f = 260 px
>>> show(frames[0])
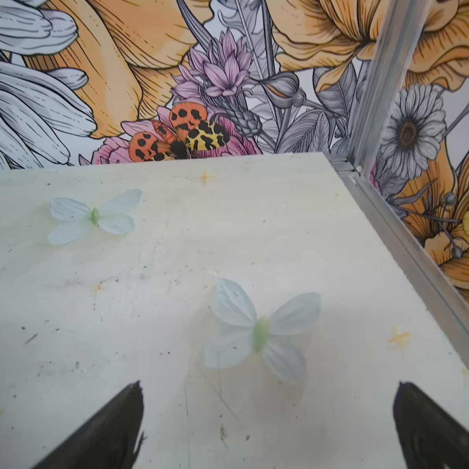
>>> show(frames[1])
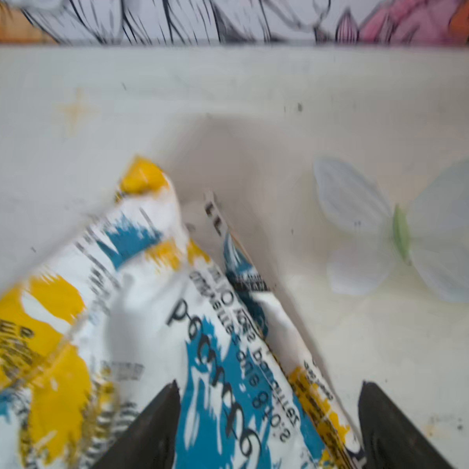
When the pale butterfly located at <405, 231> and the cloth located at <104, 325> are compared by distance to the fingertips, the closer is the cloth.
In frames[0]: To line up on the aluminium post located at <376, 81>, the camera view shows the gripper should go up.
